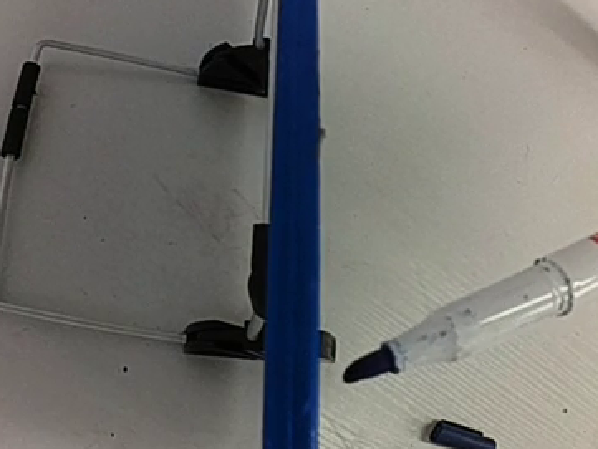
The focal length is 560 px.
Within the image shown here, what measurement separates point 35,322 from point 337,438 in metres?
0.16

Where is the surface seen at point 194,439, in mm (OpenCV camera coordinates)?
(-49, 102, 251)

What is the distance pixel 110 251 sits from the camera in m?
0.27

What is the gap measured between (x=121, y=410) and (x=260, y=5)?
26.0 cm

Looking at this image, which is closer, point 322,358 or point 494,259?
point 322,358

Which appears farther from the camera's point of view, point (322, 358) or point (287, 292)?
point (322, 358)

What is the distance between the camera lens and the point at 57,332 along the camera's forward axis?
9.68 inches

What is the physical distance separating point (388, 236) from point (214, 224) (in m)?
0.10

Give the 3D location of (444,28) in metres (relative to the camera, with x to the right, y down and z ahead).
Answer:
(0.118, -0.156, 0.425)

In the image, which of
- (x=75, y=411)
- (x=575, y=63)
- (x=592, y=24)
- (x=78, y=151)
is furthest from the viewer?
(x=592, y=24)

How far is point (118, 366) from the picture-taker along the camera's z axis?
0.25 meters

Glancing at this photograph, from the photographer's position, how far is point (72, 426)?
23.3 centimetres

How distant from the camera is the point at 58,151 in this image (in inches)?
10.90

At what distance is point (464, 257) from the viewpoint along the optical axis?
0.35m

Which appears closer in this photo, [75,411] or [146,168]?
[75,411]

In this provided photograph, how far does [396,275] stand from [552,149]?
196 mm

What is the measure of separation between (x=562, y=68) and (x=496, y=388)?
31.2 centimetres

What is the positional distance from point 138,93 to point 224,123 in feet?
0.17

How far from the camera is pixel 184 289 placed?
0.28m

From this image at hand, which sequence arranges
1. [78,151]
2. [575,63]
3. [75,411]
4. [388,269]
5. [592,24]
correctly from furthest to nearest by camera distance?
[592,24] → [575,63] → [388,269] → [78,151] → [75,411]

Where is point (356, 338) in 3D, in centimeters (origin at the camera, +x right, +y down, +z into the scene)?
(3.1, 6.2, 30.0)

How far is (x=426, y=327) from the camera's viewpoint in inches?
2.94

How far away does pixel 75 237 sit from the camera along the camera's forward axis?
0.870ft
